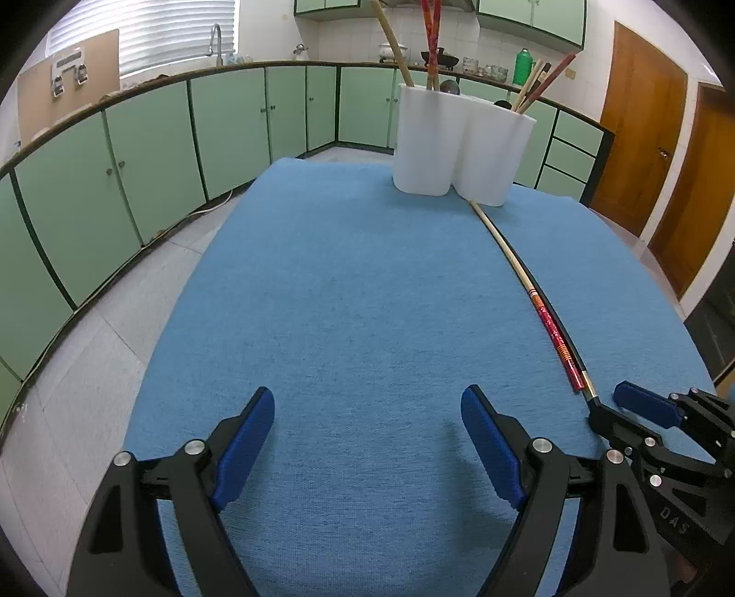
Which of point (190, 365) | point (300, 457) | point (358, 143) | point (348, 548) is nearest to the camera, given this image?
point (348, 548)

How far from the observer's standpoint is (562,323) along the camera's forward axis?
6.68 inches

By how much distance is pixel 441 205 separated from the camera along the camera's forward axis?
11.17 inches

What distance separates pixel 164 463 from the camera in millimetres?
60

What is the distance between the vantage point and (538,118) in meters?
1.310

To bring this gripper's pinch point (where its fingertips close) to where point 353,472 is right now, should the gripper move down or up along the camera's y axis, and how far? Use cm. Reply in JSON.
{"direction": "down", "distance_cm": 3.5}

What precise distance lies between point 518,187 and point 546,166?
5.778 ft

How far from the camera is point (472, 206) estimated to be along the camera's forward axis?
0.934 ft

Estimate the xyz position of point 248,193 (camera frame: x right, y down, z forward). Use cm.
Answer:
(-13.9, -13.9, 28.6)

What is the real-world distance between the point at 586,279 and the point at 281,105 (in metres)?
1.824

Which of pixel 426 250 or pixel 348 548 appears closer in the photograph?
pixel 348 548

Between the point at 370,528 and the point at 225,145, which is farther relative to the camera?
the point at 225,145

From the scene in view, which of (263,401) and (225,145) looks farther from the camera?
(225,145)

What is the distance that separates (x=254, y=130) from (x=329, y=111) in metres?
0.865

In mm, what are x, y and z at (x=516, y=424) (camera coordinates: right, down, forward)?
(51, 39, 82)

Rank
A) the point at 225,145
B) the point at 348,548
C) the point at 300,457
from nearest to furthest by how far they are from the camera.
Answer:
the point at 348,548, the point at 300,457, the point at 225,145

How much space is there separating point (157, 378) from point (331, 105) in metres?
2.387

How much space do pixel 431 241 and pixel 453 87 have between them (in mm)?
198

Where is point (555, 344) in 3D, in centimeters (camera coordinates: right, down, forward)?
(12.8, 2.2, 16.1)

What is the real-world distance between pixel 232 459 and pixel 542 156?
2.231 m

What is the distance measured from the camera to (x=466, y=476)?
108 mm

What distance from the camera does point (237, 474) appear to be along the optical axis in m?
0.069

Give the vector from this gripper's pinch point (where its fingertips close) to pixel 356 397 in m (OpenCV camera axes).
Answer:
(-0.005, 0.007, 0.004)

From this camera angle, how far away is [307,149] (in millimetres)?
1811

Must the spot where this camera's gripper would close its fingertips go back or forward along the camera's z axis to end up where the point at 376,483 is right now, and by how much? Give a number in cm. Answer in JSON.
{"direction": "back", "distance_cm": 2.5}

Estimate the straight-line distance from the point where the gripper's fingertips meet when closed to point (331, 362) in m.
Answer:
0.026

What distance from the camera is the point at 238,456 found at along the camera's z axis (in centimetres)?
7.3
